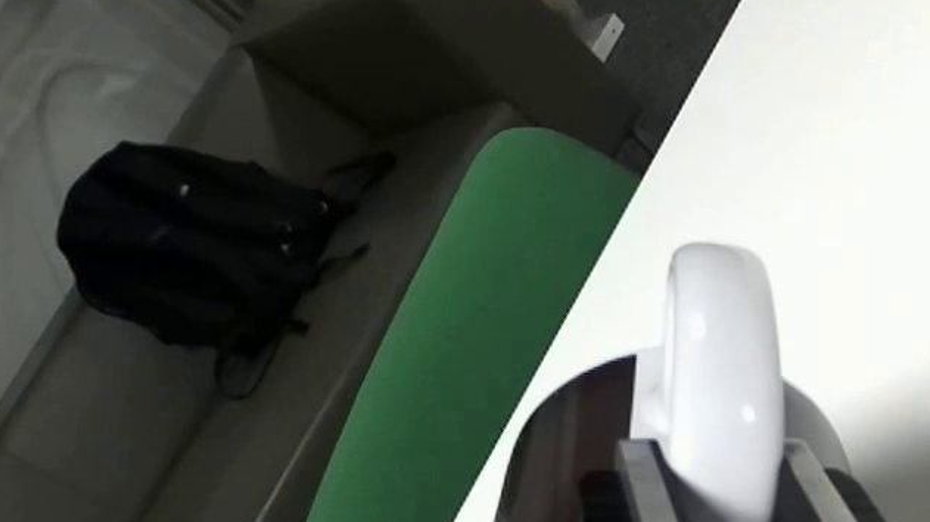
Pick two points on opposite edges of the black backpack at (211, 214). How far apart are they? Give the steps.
Real span: about 46.4 cm
Edge pixels: (107, 154), (321, 279)
Span in pixels = sqrt((321 - 107)^2 + (279 - 154)^2) = 248 px
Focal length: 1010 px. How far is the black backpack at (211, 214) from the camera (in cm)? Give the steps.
Distance = focal length * real span / span in pixels = 1010 * 46.4 / 248 = 189.0 cm
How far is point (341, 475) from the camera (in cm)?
61.7
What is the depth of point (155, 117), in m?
2.465
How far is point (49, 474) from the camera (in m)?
1.786
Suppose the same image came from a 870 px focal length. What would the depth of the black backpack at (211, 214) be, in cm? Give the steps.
Distance = focal length * real span / span in pixels = 870 * 46.4 / 248 = 162.8 cm
